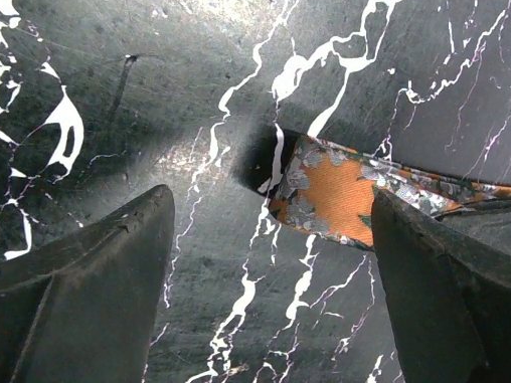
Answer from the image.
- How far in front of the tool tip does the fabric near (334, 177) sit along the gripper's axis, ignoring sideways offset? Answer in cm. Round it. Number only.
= 3
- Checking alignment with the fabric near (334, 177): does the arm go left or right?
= right
